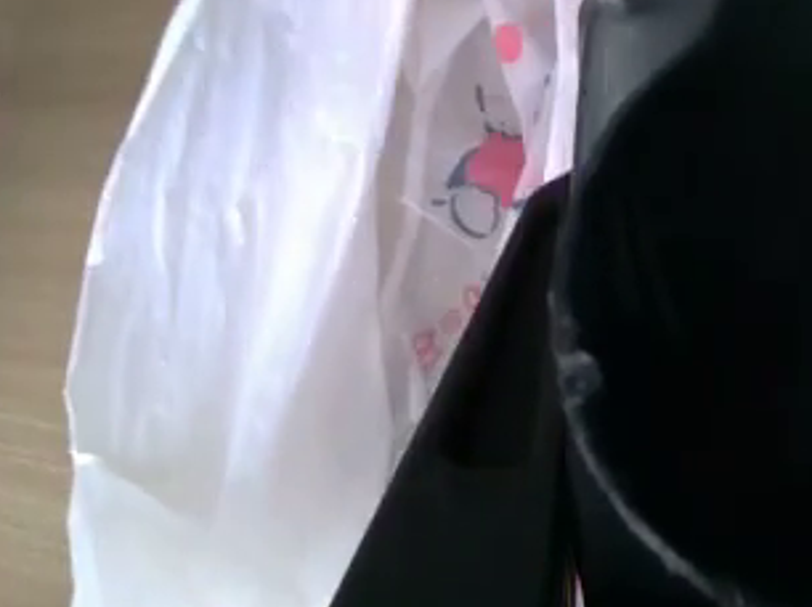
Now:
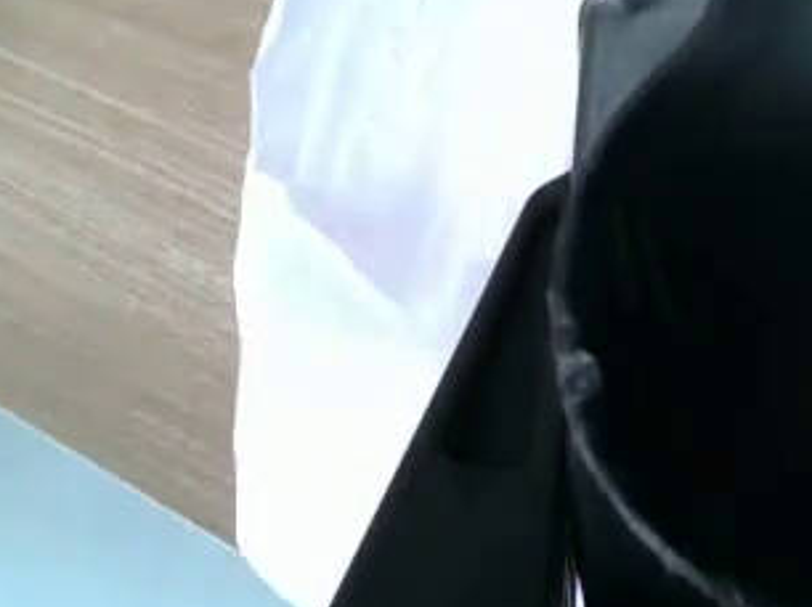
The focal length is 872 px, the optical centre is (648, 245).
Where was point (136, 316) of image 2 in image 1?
[75, 583]
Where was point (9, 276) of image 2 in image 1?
out of view
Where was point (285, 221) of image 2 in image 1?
[105, 480]
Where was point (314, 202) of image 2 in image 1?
[123, 463]
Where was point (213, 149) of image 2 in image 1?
hidden
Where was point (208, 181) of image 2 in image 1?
hidden
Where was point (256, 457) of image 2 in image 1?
out of view
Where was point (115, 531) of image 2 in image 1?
out of view
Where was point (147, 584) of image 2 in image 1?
out of view
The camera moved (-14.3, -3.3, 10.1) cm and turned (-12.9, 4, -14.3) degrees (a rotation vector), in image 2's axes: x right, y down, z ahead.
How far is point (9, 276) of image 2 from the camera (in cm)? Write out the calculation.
In image 1: out of view, so can't triangulate
Estimated depth ≈ 34.3 cm
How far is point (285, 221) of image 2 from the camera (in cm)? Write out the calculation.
In image 1: (105, 480)
Lens distortion: small
With the camera's turn undone = (105, 480) rotated by (12.9, -4, 14.3) degrees = (9, 135)
Disparity in x = 9 - 285 = -276 px
Pixels from centre = 9 - 648 = -639 px
Depth = (focal length * move right - pixels from centre * move ahead) / disparity = (872 * (-14.3) - (-639) * 10.1) / (-276) = (-12469.6 - (-6453.9)) / (-276) = -6015.7 / (-276) = 21.8 cm
